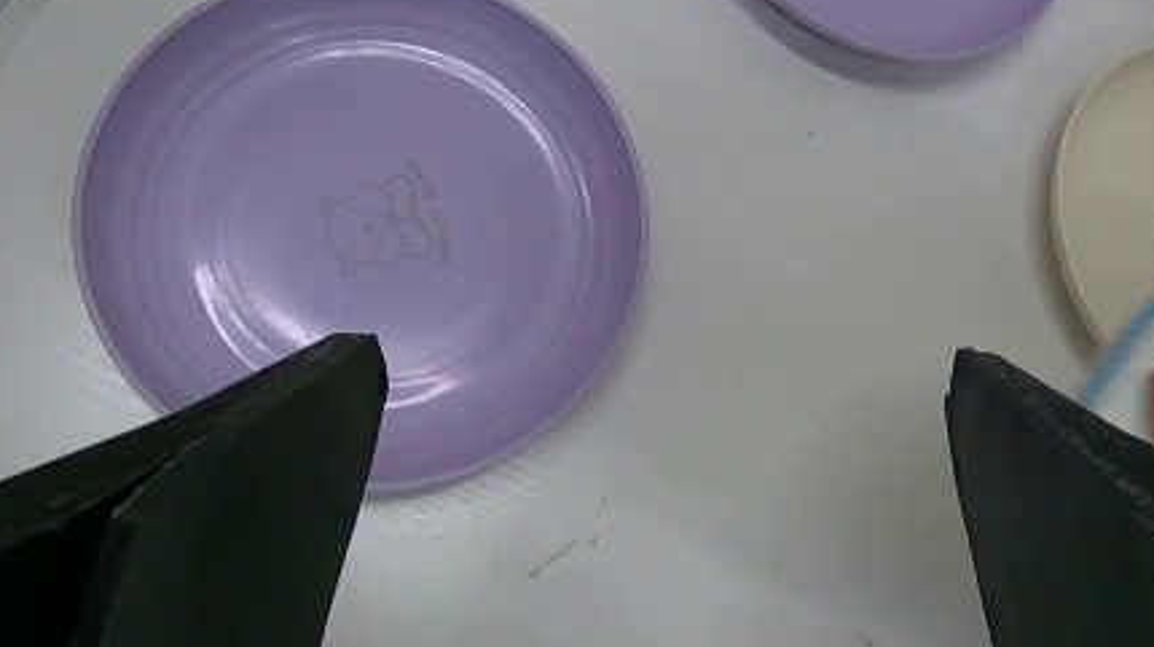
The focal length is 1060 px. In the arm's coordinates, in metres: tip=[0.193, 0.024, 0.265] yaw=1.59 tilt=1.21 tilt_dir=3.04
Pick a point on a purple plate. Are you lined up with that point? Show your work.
Purple plate: pixel (352, 146)
Spot straight below the gripper: (466, 497)
Gap right in the image ~ -0.054 m
Gap up in the image ~ 0.129 m
Image right, in the arm's axes = (cos(yaw), sin(yaw)) = (cos(1.59), sin(1.59)) = (-0.019, 1.000)
Image up, in the arm's axes = (-sin(yaw), cos(yaw)) = (-1.000, -0.019)
Move = gap right * image right + gap up * image up = -0.054 * (-0.019, 1.000) + 0.129 * (-1.000, -0.019) = (-0.128, -0.056) m
New position = tip + move = (0.193, 0.024) + (-0.128, -0.056) = (0.065, -0.032) m
Length of the move = sqrt((-0.128)**2 + (-0.056)**2) = 0.140 m
Lined up (within 0.02 m)? 0.140 >= 0.02, so no
